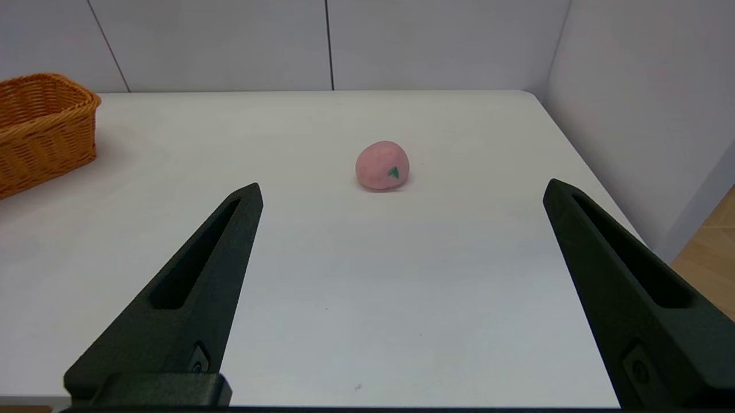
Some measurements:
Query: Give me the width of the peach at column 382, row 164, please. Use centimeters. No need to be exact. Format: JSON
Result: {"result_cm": 6}
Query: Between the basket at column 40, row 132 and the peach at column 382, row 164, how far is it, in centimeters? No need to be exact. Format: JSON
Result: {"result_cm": 40}
